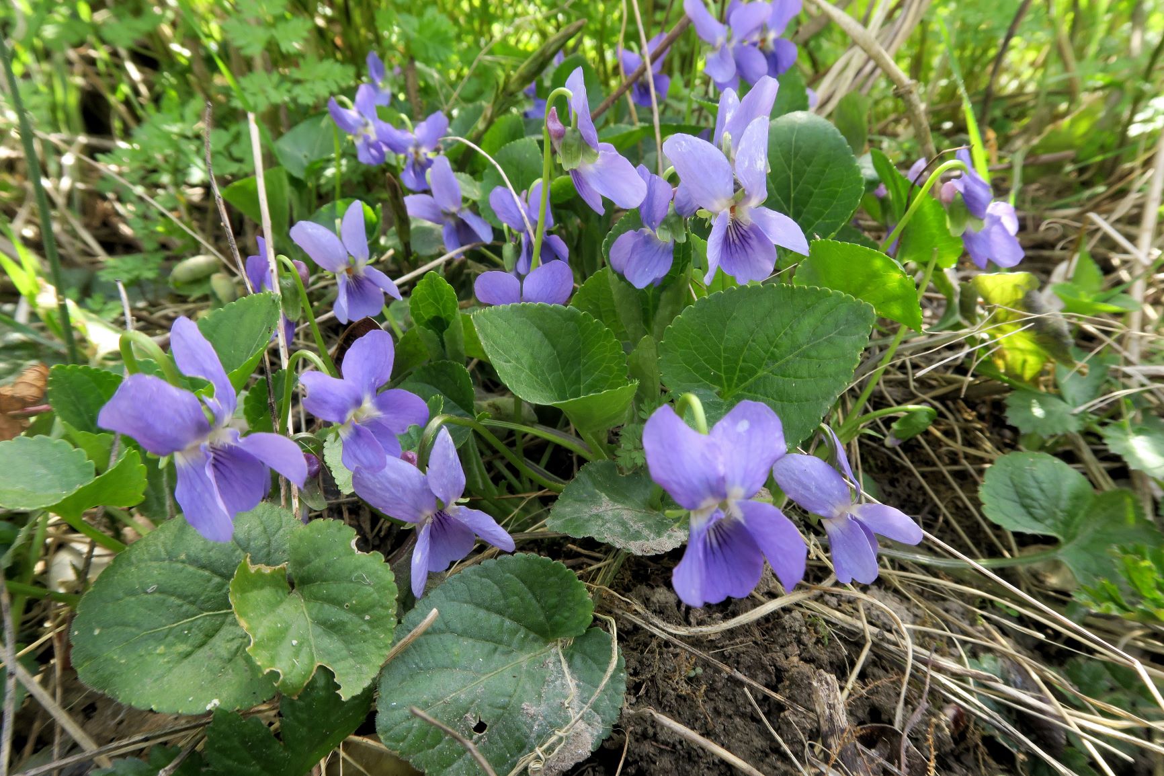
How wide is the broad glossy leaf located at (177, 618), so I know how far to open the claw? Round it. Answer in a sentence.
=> Edge to edge, the broad glossy leaf located at (177, 618) spans 3 cm.
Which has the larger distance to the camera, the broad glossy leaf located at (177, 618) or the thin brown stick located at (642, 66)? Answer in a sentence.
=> Measured from the camera, the farther of the broad glossy leaf located at (177, 618) and the thin brown stick located at (642, 66) is the thin brown stick.
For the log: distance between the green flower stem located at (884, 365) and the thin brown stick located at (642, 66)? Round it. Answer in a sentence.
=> The direct distance between the green flower stem located at (884, 365) and the thin brown stick located at (642, 66) works out to 7 cm.
